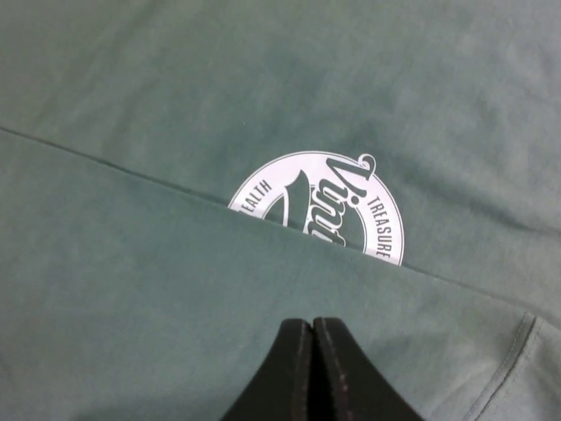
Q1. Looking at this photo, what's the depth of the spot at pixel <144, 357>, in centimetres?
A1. Approximately 22.7 centimetres

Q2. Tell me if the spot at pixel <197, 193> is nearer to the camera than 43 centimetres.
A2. Yes

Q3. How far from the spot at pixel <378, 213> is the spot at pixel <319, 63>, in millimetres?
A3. Approximately 84 millimetres

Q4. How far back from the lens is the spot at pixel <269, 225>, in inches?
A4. Approximately 9.6 inches

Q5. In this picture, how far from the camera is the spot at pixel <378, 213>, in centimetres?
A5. Approximately 24.3 centimetres

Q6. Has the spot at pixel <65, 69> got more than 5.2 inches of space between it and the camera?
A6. Yes

